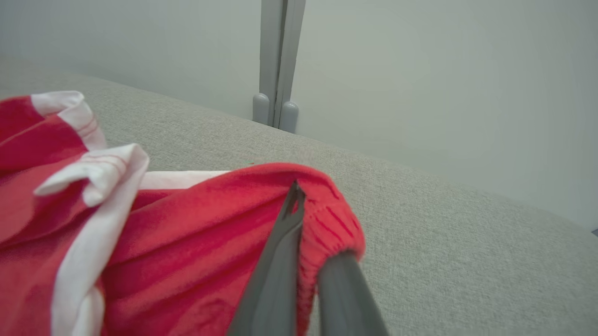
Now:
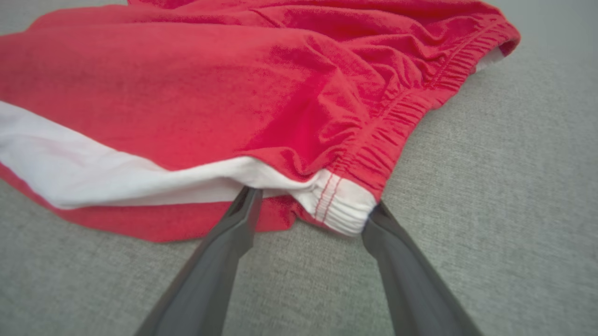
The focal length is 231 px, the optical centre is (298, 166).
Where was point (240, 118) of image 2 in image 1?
out of view
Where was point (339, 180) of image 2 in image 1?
moved
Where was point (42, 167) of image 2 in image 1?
out of view
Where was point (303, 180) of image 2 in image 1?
moved
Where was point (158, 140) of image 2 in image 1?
out of view
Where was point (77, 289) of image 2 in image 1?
out of view
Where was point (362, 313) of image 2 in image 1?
out of view
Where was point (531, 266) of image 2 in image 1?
out of view
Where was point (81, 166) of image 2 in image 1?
out of view
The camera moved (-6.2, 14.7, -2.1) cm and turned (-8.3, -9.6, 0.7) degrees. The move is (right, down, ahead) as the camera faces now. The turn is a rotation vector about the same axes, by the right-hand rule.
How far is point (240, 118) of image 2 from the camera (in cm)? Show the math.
In image 1: out of view, so can't triangulate
Estimated depth ≈ 10.5 cm
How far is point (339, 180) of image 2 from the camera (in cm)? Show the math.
In image 1: it moved, so can't triangulate
Estimated depth ≈ 8.5 cm
